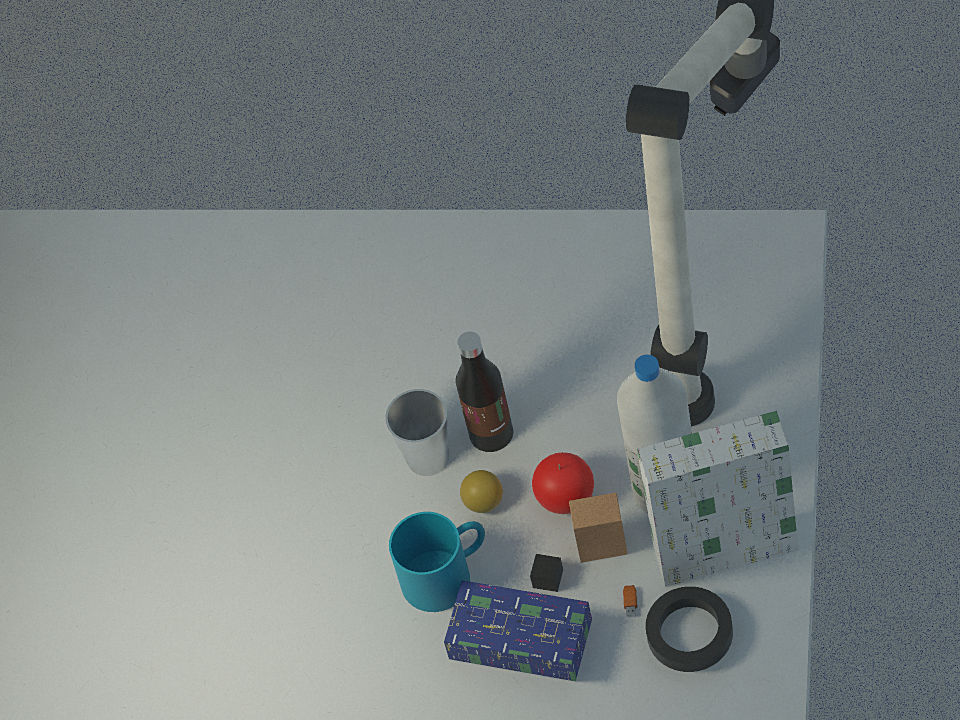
Prompt: Relative to the camera, is the box at column 598, row 527 farther off than the spot at pixel column 947, row 130? Return a boolean.
Response: false

Prompt: Guess how far the cube at column 546, row 572 is from the lens. Tell me briefly.
Response: I'd say 13.8 feet.

Prompt: Distance from the cube at column 546, row 572 to the USB stick at column 630, row 600? Tell me briefly.
Response: 0.4 feet

Prompt: If you stretched a string from the spot at pixel column 947, row 130 straight to the box at column 598, row 527, how long would it be? Tell me briefly.
Response: approx 5.4 feet

Prompt: camera to the USB stick at column 630, row 600 distance pls
Tell me briefly.
Response: It's about 13.8 feet away.

Prompt: Between the spot at pixel column 666, row 316 and the spot at pixel column 426, row 603, what's the distance? Tell me briefly.
Response: About 1.6 feet, straight-line.

